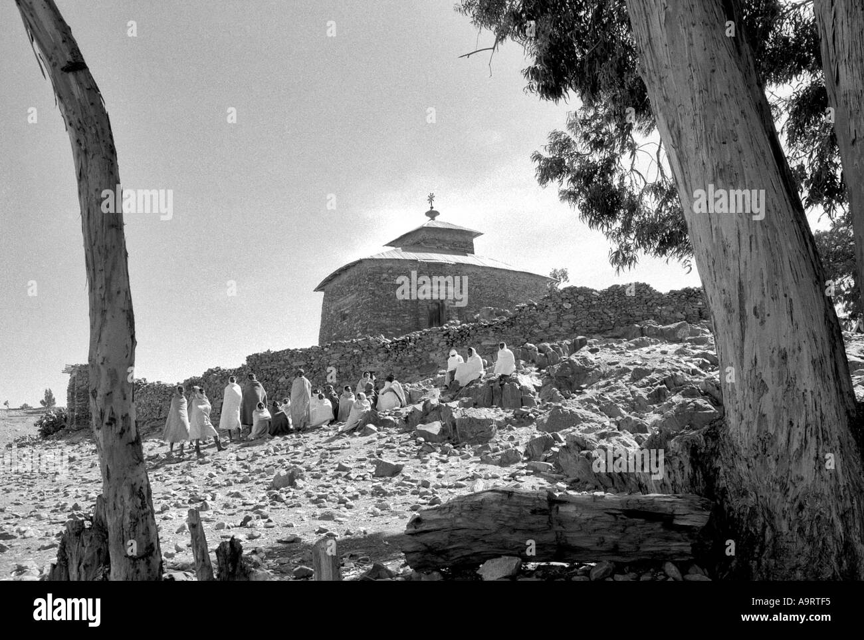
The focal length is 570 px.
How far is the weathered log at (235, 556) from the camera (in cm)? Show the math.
Edges: (234, 536), (234, 580)
True size ≈ 26.8 cm
Apparent size = 580 - 536 = 44 px
Depth = focal length * true size / apparent size = 570 * 26.8 / 44 = 347.2 cm
